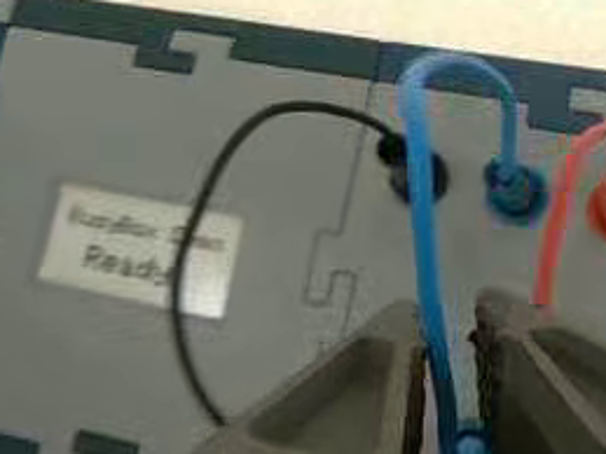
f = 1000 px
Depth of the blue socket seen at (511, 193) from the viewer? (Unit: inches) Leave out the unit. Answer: 8
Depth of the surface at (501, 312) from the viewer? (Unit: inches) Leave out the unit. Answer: 5
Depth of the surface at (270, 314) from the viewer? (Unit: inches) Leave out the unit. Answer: 9
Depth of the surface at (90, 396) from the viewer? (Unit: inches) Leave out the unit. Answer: 10
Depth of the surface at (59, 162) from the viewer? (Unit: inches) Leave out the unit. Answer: 10
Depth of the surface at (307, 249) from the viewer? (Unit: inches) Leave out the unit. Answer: 9
